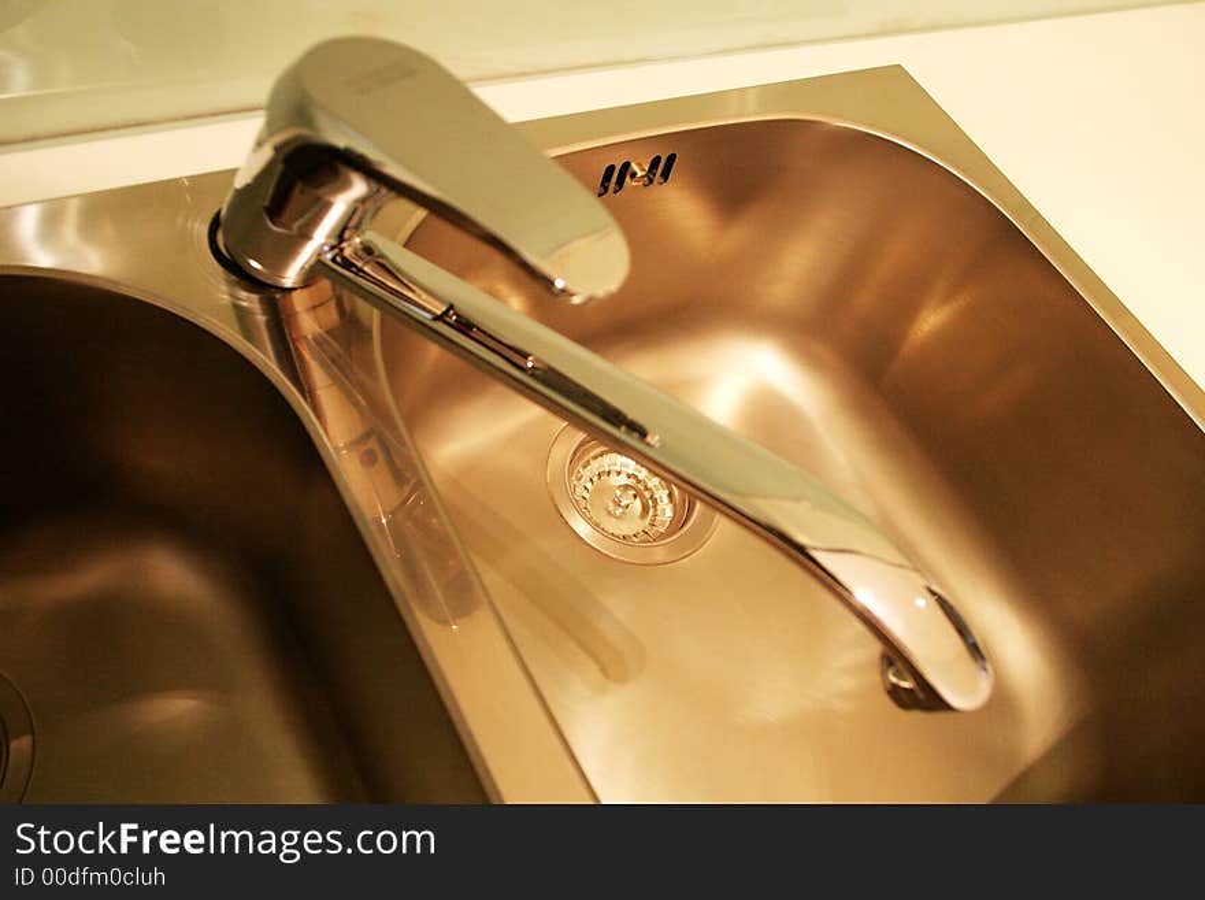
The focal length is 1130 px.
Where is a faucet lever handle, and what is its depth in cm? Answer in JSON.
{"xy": [408, 155], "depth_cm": 33.0}
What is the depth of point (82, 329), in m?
0.449
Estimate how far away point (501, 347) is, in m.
0.381
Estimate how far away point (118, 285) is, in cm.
43.4
